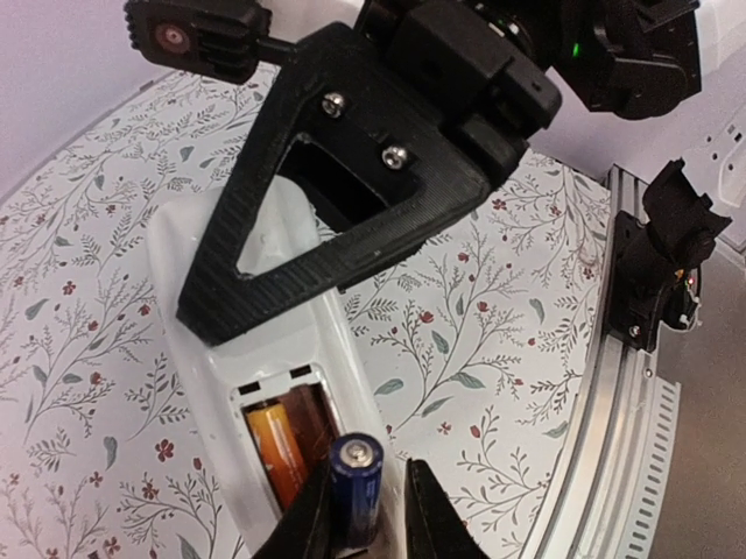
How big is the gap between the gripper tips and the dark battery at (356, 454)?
roughly 27 mm
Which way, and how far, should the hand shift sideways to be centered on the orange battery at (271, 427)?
left 25 mm
